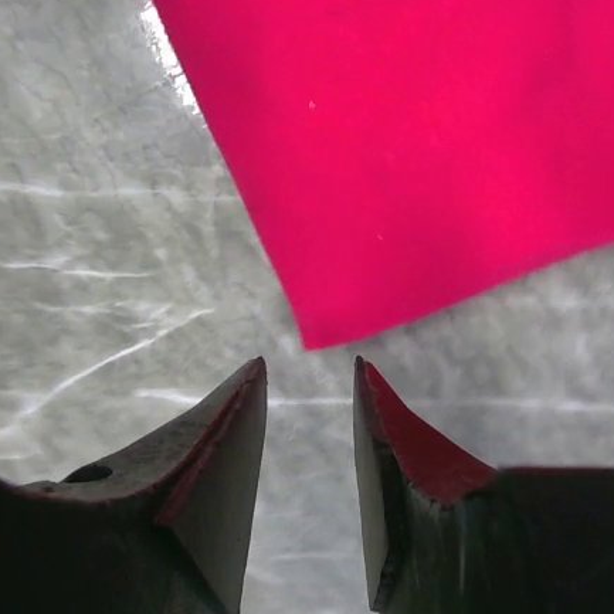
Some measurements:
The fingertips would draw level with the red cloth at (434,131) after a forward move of 0.069m.
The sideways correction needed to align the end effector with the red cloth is 0.037m right.
